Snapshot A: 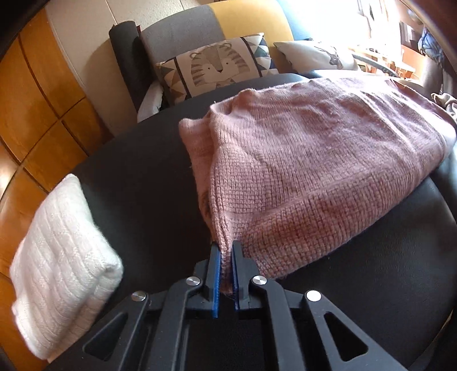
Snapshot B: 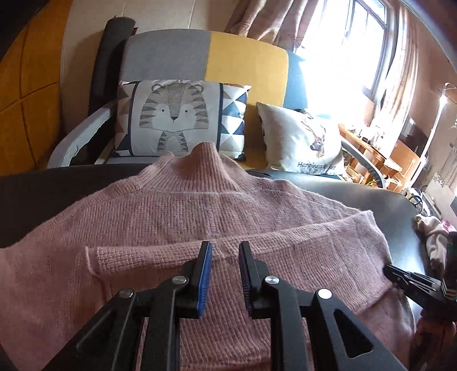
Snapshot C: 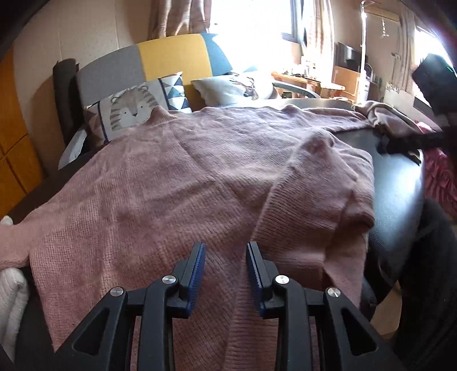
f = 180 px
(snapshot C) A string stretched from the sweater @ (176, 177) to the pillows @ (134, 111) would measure 683 mm.
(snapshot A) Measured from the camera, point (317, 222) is 104 mm away.
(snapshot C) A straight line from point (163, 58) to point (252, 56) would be 619 mm long.
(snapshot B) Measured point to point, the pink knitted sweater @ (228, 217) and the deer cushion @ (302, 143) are 620 mm apart.
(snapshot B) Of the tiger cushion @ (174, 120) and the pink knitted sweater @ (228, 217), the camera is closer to the pink knitted sweater.
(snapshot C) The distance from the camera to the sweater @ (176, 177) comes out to 204 mm.
